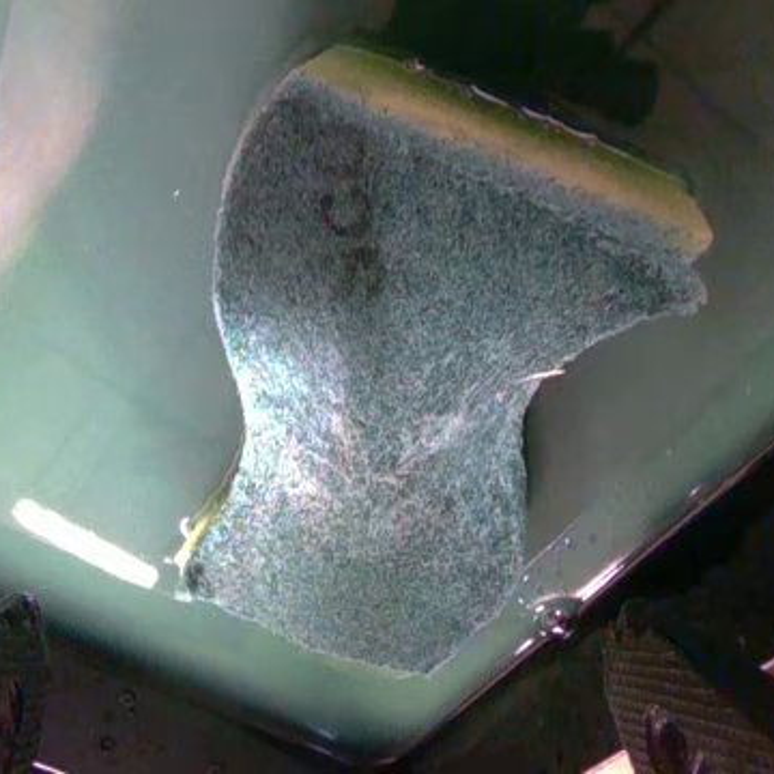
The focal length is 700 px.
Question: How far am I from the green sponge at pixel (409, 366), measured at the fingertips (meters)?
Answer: 0.042 m

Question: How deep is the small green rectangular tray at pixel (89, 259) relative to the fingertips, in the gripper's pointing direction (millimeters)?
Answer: 66 mm

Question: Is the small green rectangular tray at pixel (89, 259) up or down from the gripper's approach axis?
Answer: up

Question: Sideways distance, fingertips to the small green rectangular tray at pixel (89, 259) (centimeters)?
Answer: left by 4.7 cm

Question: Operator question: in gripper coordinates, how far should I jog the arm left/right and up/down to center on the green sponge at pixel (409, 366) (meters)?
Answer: right by 0.014 m and up by 0.028 m

